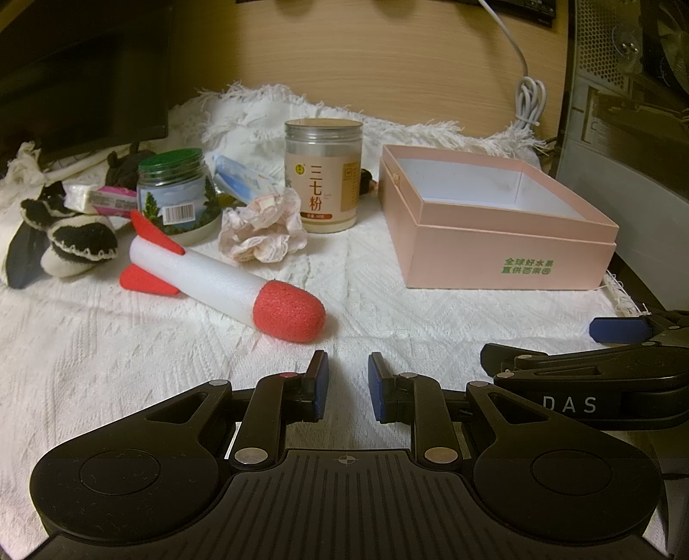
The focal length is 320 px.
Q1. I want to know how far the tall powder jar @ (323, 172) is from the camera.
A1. 26.5 cm

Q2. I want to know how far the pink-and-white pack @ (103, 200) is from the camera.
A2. 23.5 cm

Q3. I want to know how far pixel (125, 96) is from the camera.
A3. 31.3 cm

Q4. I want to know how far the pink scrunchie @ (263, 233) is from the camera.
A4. 23.6 cm

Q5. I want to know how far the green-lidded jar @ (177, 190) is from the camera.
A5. 23.8 cm

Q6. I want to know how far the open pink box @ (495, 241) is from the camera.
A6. 20.7 cm

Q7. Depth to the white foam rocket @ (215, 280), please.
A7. 18.2 cm

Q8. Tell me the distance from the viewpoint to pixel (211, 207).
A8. 27.2 cm

